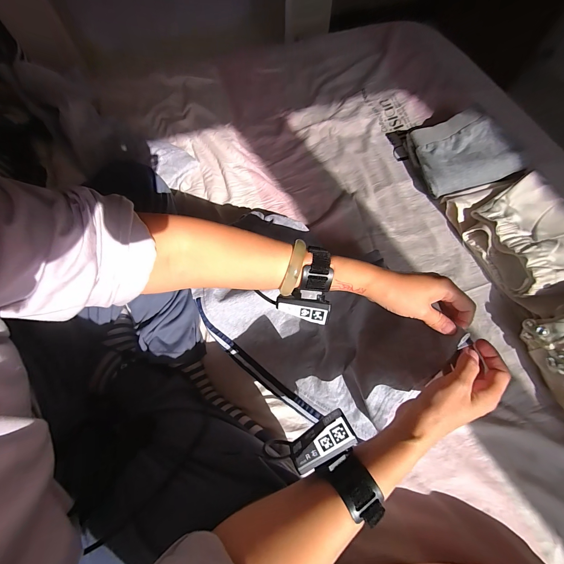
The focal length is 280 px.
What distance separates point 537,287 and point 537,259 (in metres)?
0.052

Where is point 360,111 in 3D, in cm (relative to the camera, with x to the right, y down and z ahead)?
(20.1, -43.4, 71.4)

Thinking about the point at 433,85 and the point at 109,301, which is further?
the point at 433,85

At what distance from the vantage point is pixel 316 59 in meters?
0.804

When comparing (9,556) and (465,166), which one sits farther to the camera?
(465,166)

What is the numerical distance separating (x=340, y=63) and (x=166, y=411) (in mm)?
949

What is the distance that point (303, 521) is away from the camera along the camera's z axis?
24.9 cm

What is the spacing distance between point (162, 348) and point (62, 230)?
309mm

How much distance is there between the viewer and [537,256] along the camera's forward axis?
48.3 cm

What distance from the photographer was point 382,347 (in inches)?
15.25

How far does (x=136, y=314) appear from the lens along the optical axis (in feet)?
1.592

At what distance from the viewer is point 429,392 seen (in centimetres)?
29.2

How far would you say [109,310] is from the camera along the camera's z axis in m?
0.469

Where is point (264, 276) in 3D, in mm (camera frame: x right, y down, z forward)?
(-20, -6, 308)

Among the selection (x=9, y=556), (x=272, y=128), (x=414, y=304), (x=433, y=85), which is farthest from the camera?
(x=433, y=85)

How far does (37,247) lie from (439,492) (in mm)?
553

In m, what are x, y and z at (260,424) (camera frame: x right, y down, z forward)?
(-0.035, 0.235, 0.446)

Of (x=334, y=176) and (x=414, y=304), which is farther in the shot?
(x=334, y=176)

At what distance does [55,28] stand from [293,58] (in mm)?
878

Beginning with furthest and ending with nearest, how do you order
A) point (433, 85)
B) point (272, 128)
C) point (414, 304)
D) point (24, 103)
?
point (433, 85) > point (272, 128) > point (24, 103) > point (414, 304)

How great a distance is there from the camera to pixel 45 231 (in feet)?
0.627

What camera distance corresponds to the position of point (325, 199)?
611mm

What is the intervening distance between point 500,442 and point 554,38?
82.87 inches
